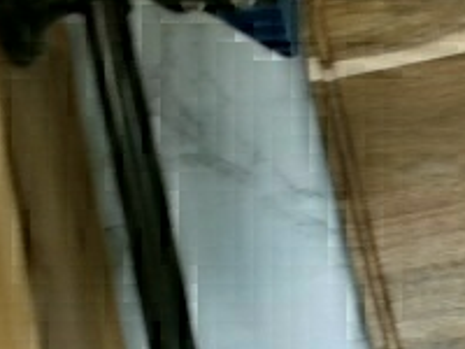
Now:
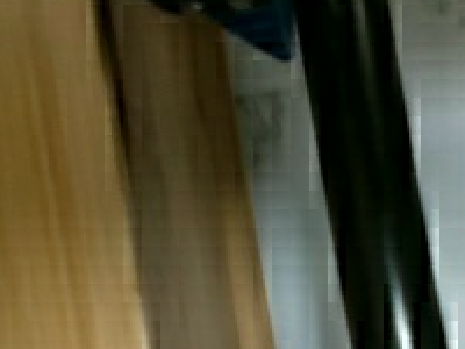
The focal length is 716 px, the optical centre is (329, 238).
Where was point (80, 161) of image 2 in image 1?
[6, 269]
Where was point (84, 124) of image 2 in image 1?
[8, 253]
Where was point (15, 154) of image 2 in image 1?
out of view
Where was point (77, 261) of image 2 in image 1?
[5, 311]
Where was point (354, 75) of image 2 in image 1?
[144, 221]
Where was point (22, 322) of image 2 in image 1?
out of view
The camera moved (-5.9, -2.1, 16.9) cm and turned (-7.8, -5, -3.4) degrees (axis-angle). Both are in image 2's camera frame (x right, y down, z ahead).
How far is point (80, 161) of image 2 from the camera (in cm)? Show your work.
Same point in image 1: (6, 269)
Lens distortion: small
With the camera's turn undone = (6, 269) rotated by (7.8, 5, 3.4) degrees = (79, 155)
Parallax in y = 155 - 161 = -6 px, too small to triangulate
Estimated depth ≈ 11.7 cm
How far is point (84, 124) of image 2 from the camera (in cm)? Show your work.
Same point in image 1: (8, 253)
Lens distortion: small
With the camera's turn undone = (8, 253) rotated by (7.8, 5, 3.4) degrees = (81, 139)
Parallax in y = 139 - 124 = 15 px
Pixels from centre = 139 - 238 = -99 px
Depth = (focal length * move down - pixels from centre * move ahead) / parallax = (716 * (-2.1) - (-99) * 16.9) / 15 = (-1503.6 - (-1673.1)) / 15 = 169.5 / 15 = 11.3 cm
